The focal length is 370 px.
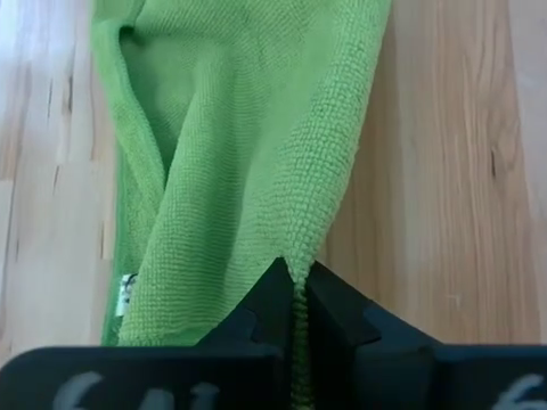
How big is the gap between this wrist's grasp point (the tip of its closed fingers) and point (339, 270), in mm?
60

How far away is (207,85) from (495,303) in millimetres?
164

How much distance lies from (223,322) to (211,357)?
32 millimetres

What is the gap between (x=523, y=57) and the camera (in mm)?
150

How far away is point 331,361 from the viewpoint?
2.77 inches

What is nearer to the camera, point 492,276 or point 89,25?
point 492,276

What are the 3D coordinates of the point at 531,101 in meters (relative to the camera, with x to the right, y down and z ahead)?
(0.100, -0.040, 0.147)

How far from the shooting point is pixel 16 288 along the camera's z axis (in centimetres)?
24.0

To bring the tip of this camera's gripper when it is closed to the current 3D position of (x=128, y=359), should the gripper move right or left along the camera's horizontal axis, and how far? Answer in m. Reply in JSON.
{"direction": "left", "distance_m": 0.019}

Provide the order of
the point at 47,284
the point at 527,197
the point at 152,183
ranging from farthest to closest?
1. the point at 47,284
2. the point at 152,183
3. the point at 527,197

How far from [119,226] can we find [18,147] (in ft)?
0.411

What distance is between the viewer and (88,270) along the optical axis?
218 mm

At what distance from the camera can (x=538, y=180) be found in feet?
0.466

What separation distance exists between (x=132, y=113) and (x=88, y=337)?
133mm

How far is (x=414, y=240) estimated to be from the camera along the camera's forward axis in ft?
0.507

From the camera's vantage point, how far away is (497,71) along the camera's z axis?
15.3cm

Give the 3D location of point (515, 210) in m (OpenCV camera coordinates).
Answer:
(0.092, 0.002, 0.143)

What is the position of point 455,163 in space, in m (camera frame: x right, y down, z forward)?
(0.074, -0.017, 0.153)

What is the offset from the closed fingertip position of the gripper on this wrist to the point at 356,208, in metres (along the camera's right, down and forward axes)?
(0.031, -0.018, 0.056)

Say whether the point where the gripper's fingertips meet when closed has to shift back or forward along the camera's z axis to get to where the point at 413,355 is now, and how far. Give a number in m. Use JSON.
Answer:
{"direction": "back", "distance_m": 0.069}

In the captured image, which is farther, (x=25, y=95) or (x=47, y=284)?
(x=25, y=95)

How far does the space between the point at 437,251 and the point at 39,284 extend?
23.6 centimetres

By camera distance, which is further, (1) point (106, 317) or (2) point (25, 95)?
(2) point (25, 95)

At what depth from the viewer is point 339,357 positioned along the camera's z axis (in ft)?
0.214

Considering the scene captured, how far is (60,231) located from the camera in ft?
0.760

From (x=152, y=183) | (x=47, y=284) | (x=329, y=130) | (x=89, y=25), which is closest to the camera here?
(x=329, y=130)

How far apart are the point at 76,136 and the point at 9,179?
0.230 feet
